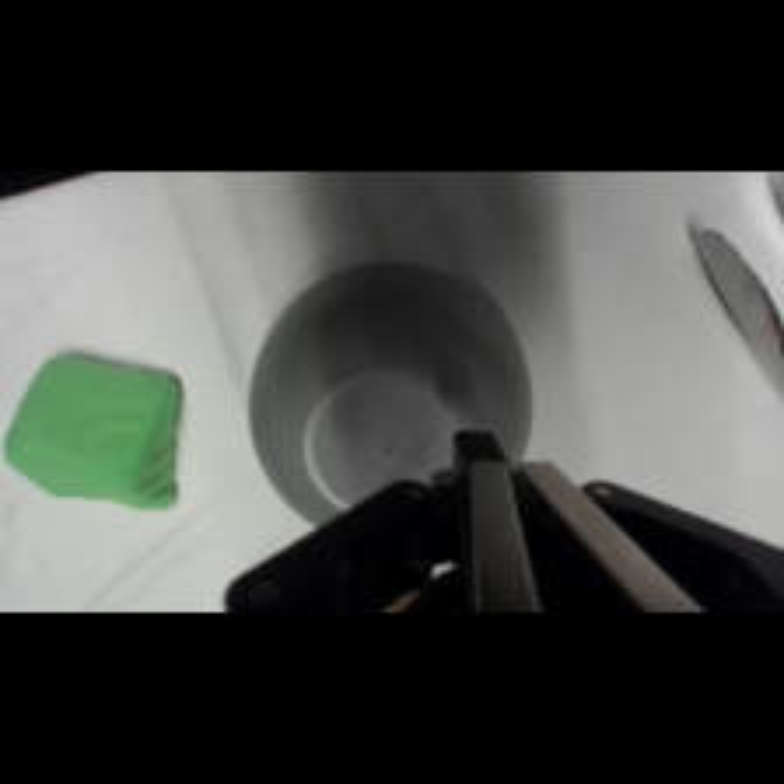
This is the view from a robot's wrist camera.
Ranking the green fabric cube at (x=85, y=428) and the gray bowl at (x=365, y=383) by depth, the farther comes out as the green fabric cube.
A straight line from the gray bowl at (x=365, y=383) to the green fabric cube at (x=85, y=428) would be 17 centimeters long.
